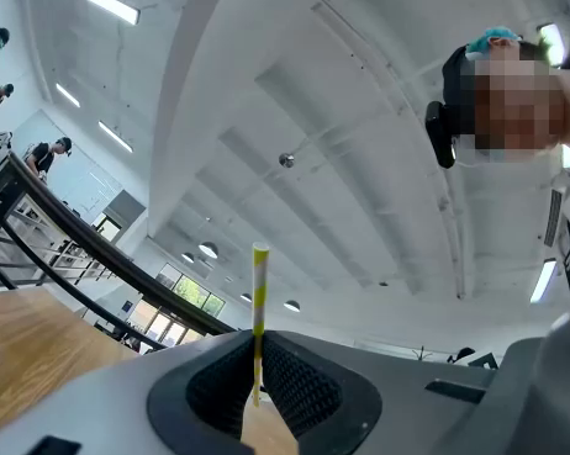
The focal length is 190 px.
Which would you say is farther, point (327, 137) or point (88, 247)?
point (327, 137)

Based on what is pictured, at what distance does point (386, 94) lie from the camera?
176.3 cm

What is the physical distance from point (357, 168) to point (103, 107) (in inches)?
221.97

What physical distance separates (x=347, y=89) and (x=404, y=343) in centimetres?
571.1

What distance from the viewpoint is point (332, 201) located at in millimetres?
3591

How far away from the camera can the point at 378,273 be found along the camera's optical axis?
4.579 meters

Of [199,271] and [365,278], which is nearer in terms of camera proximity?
[365,278]

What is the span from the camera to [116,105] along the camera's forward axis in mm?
2741

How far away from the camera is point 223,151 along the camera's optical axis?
3571 millimetres

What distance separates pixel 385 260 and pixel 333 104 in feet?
11.329

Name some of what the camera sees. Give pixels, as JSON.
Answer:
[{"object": "straw", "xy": [260, 302]}]

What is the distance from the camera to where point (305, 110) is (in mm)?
2470

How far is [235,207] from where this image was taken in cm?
482.7

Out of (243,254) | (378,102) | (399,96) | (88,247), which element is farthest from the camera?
(243,254)

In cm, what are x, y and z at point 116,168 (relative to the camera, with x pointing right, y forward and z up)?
(-432.4, 363.8, 168.4)

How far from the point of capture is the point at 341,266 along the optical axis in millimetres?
5027

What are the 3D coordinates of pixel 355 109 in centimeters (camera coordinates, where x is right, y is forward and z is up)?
(93.8, 218.2, 151.3)

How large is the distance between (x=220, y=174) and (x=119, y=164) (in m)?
2.778
